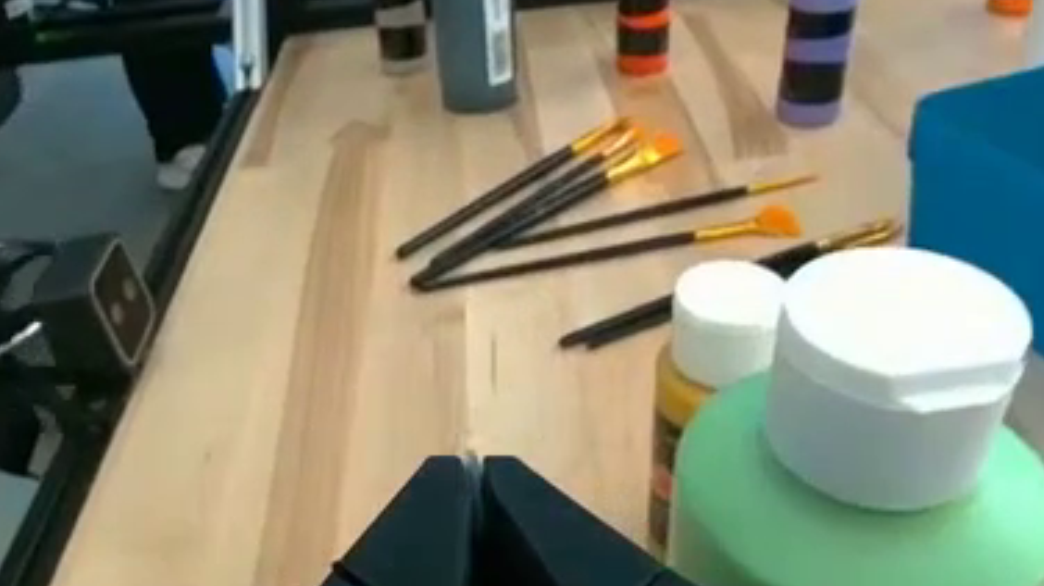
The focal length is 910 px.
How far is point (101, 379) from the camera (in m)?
0.37
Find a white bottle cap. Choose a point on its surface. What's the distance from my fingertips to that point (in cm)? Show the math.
Where the fingertips would meet: pixel (494, 502), depth ~ 10.9 cm
White bottle cap: pixel (906, 329), depth ~ 10.5 cm
Ahead = object depth - fingertip depth = 10.5 - 10.9 = -0.4 cm
Right of the fingertips ~ 4.8 cm
Down from the fingertips ~ -2.1 cm
Distance = sqrt(ahead**2 + right**2 + down**2) = sqrt((-0.4)**2 + 4.8**2 + (-2.1)**2) = 5.3 cm
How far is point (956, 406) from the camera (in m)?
0.10
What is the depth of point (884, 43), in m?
0.58
